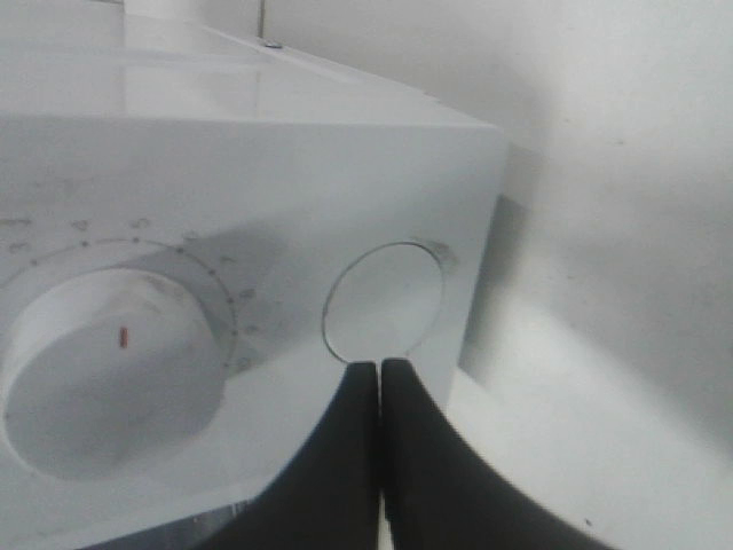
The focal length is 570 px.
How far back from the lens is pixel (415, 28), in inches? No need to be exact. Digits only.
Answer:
8
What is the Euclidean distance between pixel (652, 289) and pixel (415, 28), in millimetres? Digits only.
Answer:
127
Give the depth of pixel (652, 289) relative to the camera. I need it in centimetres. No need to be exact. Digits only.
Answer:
13
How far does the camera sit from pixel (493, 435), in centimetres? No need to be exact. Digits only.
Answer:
17
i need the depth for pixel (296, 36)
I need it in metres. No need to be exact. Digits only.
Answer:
0.30
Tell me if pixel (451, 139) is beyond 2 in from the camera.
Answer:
Yes
